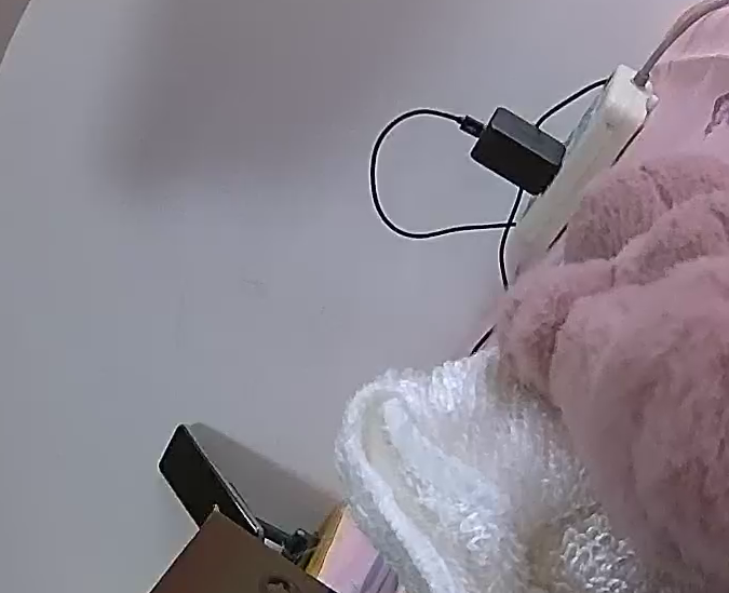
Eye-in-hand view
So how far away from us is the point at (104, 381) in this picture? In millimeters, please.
884 mm.

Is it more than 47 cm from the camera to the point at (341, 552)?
Yes.

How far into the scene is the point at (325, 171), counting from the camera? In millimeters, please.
784 mm.

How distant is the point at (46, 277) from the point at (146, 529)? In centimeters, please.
32.9 cm.

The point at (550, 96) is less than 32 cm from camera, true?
No.

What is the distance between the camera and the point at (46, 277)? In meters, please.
0.865 m.

